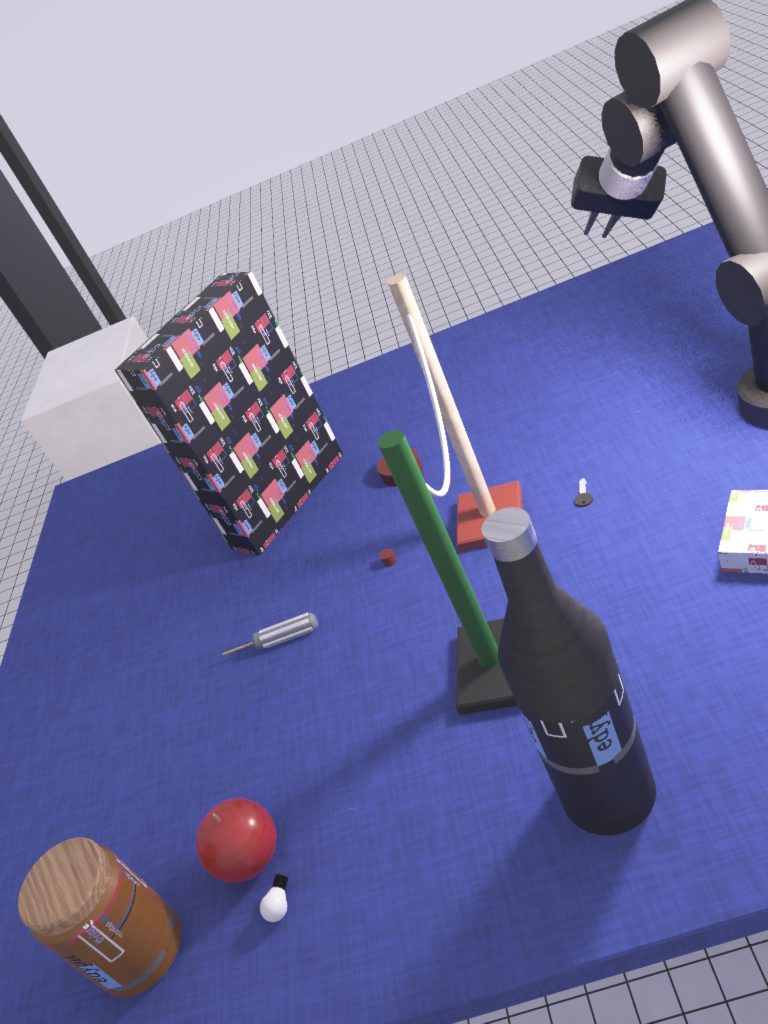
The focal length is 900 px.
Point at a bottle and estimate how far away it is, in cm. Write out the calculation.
Pixel: (568, 687)
Edges: (512, 693), (611, 649)
Span in pixels = sqrt((611 - 512)^2 + (693 - 649)^2) = 108 px
Real span ≈ 7.3 cm
Distance from the camera = focal length * real span / span in pixels = 900 * 7.3 / 108 = 60.8 cm
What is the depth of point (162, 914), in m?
0.741
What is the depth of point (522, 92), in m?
4.406
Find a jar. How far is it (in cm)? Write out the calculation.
Pixel: (100, 917)
Edges: (37, 862), (162, 975)
Span in pixels = sqrt((162 - 37)^2 + (975 - 862)^2) = 169 px
Real span ≈ 14.0 cm
Distance from the camera = focal length * real span / span in pixels = 900 * 14.0 / 169 = 74.6 cm
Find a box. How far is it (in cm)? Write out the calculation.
Pixel: (233, 410)
Edges: (177, 313), (301, 503)
Span in pixels = sqrt((301 - 177)^2 + (503 - 313)^2) = 227 px
Real span ≈ 28.9 cm
Distance from the camera = focal length * real span / span in pixels = 900 * 28.9 / 227 = 114.6 cm
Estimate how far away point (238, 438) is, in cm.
107.4
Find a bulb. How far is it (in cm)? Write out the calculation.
Pixel: (275, 900)
Edges: (273, 921), (274, 878)
Span in pixels = sqrt((274 - 273)^2 + (921 - 878)^2) = 43 px
Real span ≈ 3.4 cm
Distance from the camera = focal length * real span / span in pixels = 900 * 3.4 / 43 = 71.2 cm
